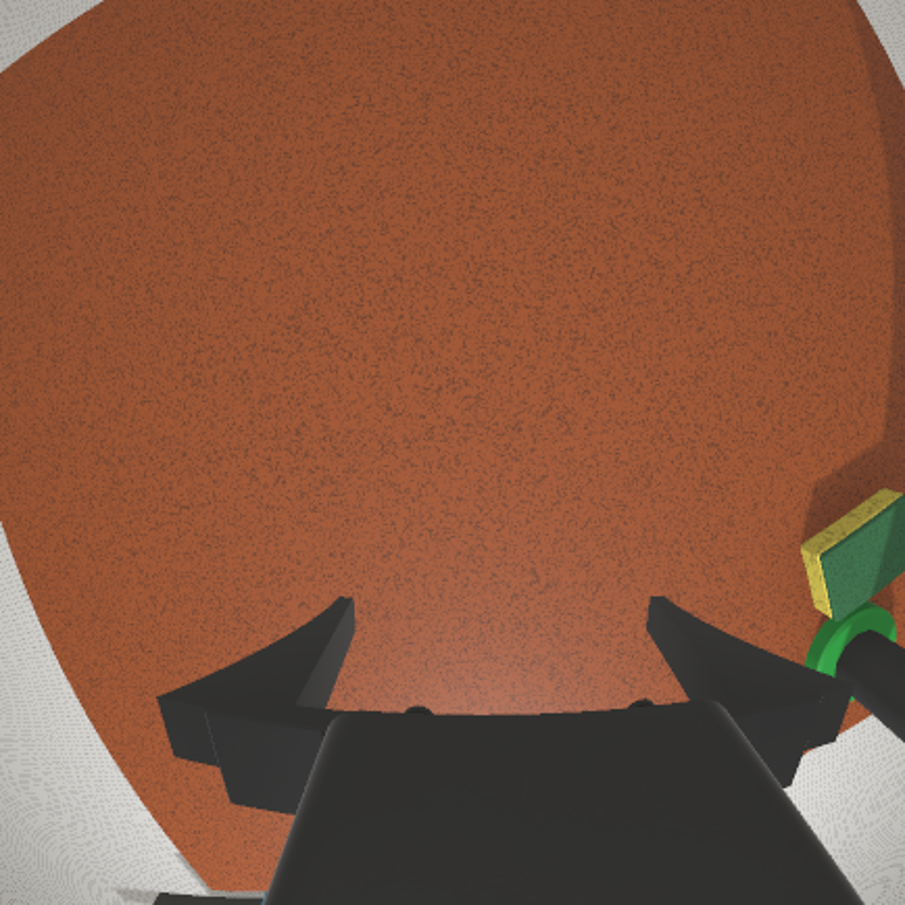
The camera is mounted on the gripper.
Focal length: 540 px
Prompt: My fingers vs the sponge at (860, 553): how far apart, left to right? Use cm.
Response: Around 26.8 cm to the right.

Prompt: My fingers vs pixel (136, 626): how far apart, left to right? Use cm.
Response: Around 26.4 cm to the left.

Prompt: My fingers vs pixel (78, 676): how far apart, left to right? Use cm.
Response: Around 34.6 cm to the left.

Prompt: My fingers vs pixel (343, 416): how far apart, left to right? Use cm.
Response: Around 8.7 cm to the left.

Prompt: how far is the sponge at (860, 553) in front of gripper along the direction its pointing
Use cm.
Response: 16.4 cm.

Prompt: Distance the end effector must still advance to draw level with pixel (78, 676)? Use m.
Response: Roughly 0.188 m ahead of the tips.

